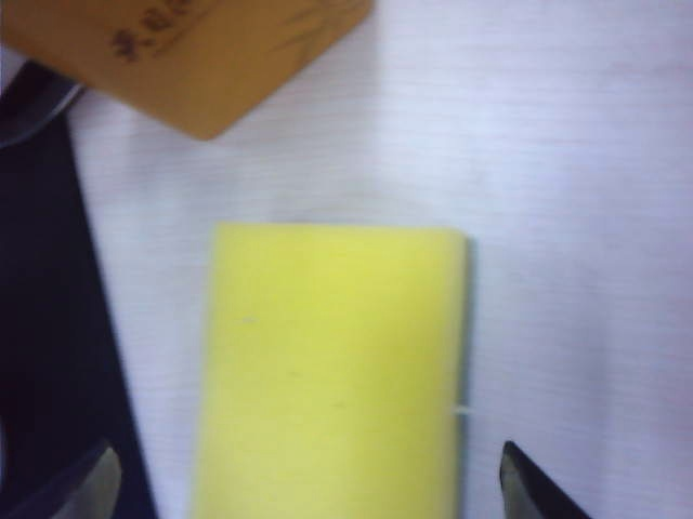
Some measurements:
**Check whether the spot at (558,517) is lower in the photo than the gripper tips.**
yes

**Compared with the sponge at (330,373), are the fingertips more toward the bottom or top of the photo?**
bottom

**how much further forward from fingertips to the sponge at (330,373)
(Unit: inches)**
1.0 inches

